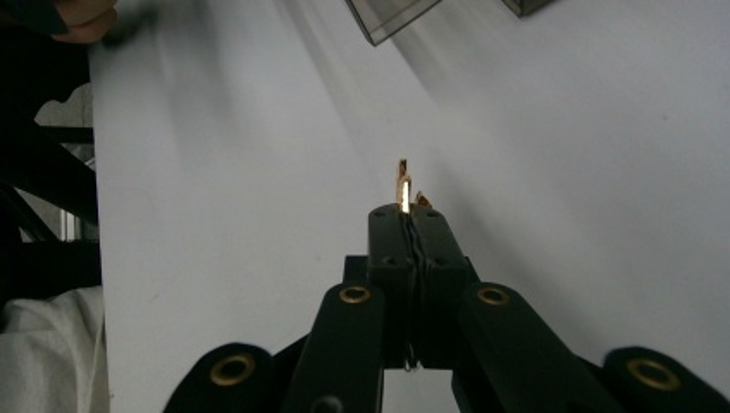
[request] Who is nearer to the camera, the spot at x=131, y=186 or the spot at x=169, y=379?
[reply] The spot at x=169, y=379.
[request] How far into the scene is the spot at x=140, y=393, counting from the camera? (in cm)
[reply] 16.8 cm.
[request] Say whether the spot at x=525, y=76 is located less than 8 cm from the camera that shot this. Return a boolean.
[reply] False
